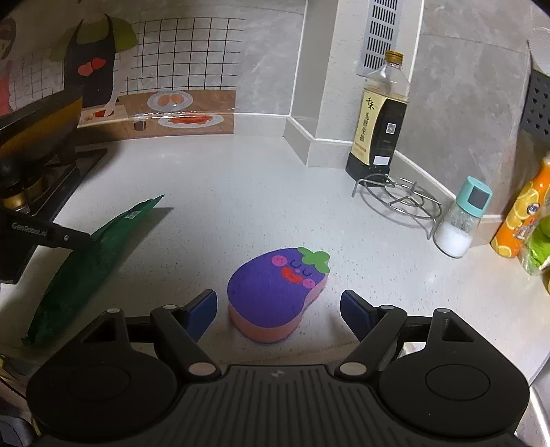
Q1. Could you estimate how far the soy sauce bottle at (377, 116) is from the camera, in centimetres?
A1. about 39.8cm

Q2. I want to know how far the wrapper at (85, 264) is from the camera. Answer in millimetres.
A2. about 214mm

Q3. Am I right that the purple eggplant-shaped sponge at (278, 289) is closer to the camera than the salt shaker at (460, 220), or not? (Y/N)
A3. Y

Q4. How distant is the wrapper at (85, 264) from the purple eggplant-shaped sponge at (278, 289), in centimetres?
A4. about 20.2cm

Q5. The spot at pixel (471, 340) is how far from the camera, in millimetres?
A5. about 63mm

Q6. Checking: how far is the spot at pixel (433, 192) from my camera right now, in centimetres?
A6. about 41.3cm

